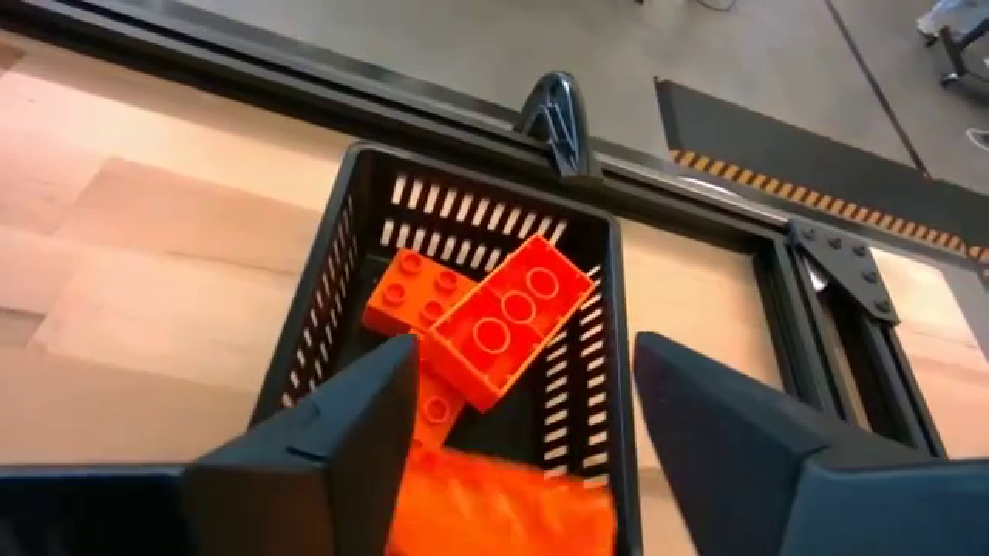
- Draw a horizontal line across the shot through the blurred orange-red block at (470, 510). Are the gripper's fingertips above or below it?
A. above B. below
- A
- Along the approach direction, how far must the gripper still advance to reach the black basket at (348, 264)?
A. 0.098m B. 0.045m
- A
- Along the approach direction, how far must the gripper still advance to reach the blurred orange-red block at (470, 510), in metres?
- 0.017m
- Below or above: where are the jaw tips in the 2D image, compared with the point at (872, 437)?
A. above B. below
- A
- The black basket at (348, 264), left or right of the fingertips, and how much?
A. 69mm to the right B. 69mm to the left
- B
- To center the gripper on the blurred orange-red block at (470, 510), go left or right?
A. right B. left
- B
